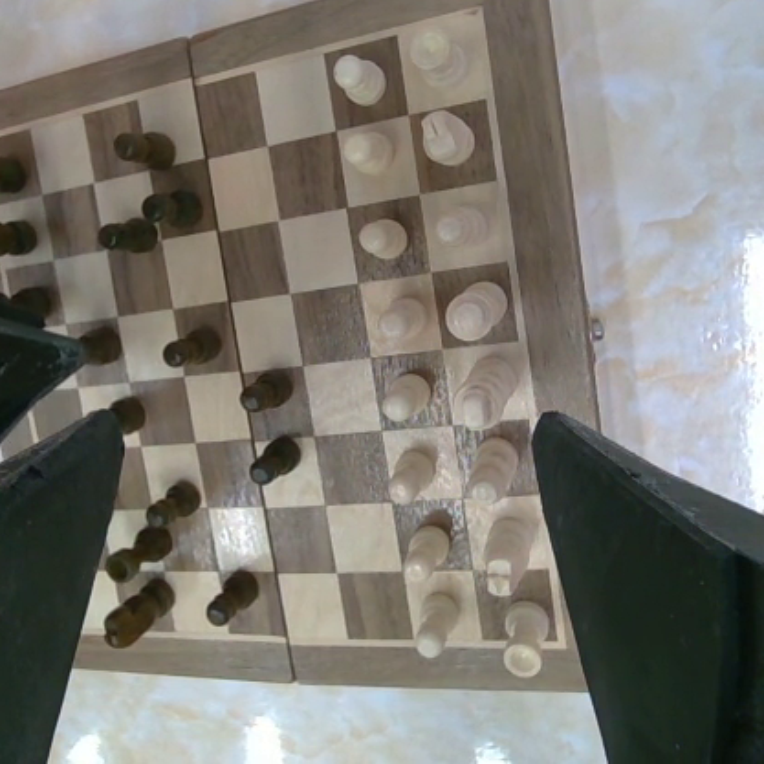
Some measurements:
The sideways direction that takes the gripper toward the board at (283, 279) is left.
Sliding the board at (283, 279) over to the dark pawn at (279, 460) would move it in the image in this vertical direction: down.
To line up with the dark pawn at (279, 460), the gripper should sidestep left.
